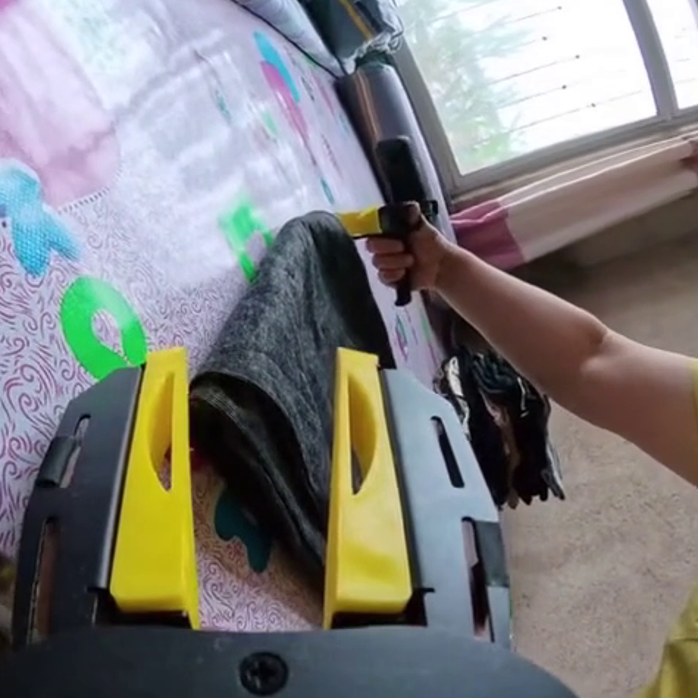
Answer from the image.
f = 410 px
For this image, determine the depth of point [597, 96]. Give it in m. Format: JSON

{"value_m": 1.933}

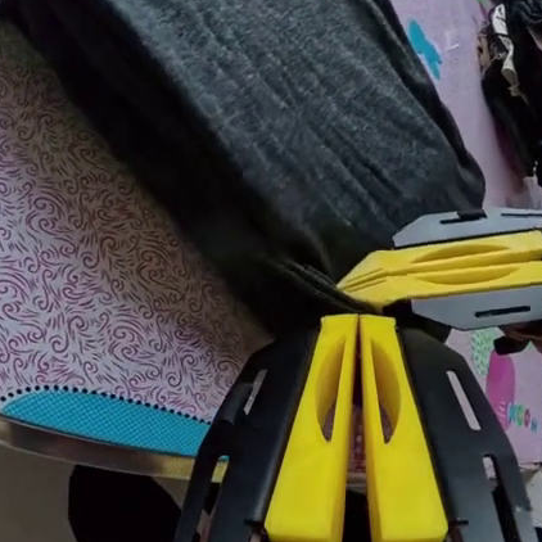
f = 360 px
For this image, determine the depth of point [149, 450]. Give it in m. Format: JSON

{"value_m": 0.153}

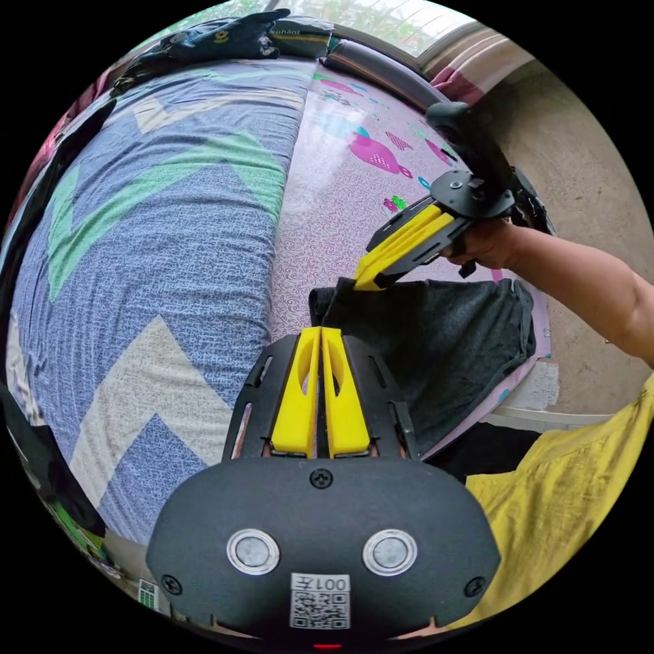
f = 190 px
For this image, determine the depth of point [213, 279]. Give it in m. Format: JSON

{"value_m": 0.170}

